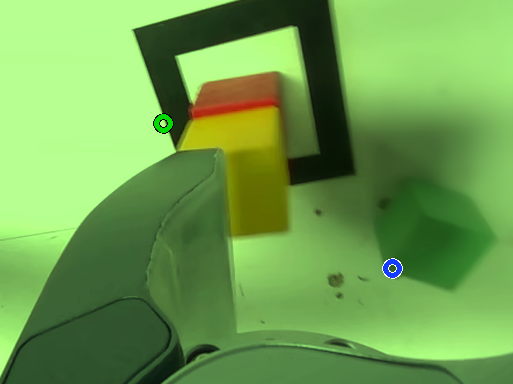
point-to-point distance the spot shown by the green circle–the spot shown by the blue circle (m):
0.146
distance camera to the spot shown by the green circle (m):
0.250
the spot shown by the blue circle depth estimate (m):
0.244
